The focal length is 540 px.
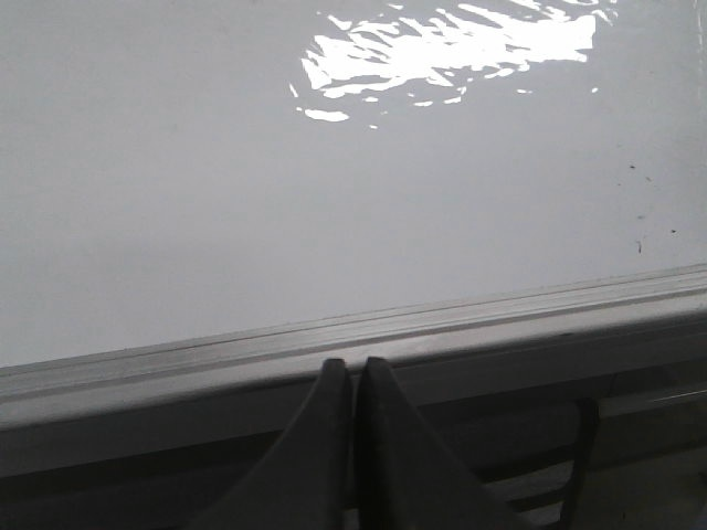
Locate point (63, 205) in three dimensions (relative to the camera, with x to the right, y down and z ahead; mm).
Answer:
(-102, -13, 193)

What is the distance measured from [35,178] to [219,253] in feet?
0.225

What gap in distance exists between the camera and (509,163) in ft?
0.694

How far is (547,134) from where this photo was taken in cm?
21.5

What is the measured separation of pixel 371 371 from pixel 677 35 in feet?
0.696

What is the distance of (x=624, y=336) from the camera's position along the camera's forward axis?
19.4 centimetres

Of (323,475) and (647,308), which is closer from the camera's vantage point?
(323,475)

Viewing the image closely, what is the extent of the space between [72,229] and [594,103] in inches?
7.99

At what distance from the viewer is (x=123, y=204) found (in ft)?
0.639

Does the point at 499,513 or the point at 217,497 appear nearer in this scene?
the point at 499,513

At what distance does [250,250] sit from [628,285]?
0.140m

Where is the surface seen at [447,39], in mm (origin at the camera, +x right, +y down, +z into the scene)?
(37, -81, 218)

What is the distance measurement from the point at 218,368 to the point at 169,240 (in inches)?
1.96

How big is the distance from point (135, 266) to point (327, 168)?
3.03 inches

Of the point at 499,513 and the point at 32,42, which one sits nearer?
the point at 499,513

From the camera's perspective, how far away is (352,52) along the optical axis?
0.213m

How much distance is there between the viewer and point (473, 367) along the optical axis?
0.611ft

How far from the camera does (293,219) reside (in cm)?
20.0

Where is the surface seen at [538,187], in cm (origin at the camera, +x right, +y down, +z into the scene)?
(7.1, -2.2, 21.1)

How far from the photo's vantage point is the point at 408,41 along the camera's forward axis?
216 millimetres

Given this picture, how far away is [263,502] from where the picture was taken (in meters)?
0.065
